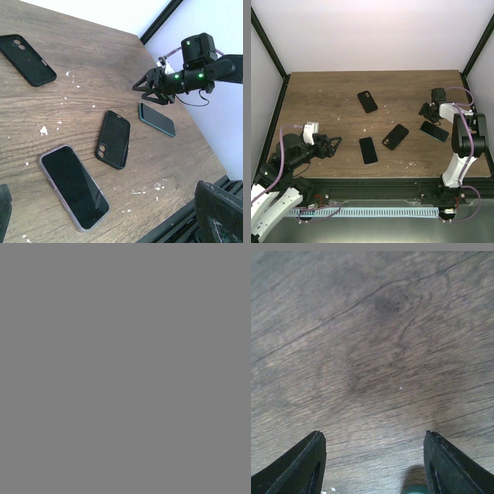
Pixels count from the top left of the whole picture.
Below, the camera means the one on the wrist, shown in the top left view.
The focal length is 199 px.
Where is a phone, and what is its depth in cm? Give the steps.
Pixel: (73, 186)
Opposite edges: (53, 149), (97, 223)
Size in pixels = sqrt((97 - 53)^2 + (223 - 149)^2) = 86 px
Physical size ≈ 15.1 cm
Distance from the camera = focal length * physical size / size in pixels = 199 * 15.1 / 86 = 34.9 cm
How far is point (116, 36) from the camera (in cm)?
81.9
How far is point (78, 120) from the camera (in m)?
0.46
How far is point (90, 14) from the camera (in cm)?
74.0
